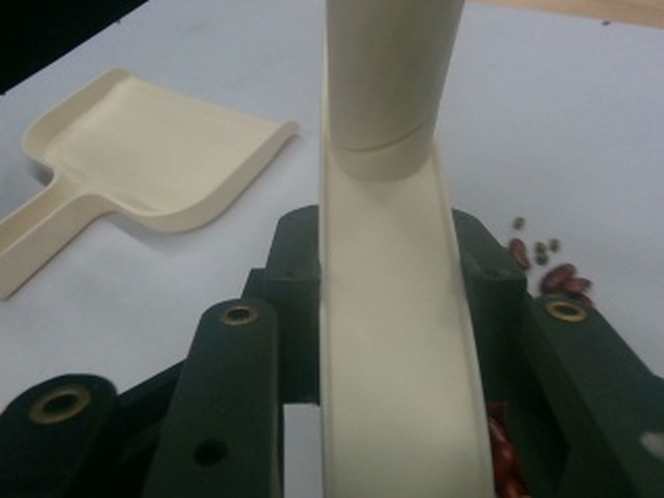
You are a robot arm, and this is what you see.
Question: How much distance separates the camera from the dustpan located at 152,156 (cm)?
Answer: about 29.0 centimetres

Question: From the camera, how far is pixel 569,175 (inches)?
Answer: about 8.8 inches

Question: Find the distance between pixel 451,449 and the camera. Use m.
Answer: about 0.068 metres

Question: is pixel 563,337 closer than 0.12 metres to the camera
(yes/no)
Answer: yes

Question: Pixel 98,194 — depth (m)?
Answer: about 0.250 metres

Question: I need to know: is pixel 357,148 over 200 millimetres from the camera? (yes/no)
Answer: no

